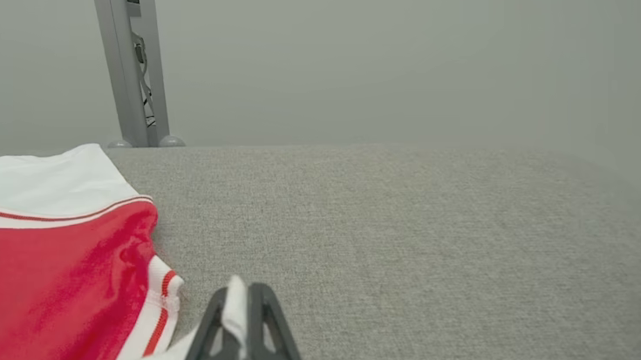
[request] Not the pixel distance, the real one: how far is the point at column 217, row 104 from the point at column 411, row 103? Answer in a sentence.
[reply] The vector from the point at column 217, row 104 to the point at column 411, row 103 has a length of 25.6 centimeters.
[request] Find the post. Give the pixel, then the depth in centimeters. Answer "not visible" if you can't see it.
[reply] column 126, row 24, 49.1 centimeters
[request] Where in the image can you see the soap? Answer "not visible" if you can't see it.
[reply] not visible
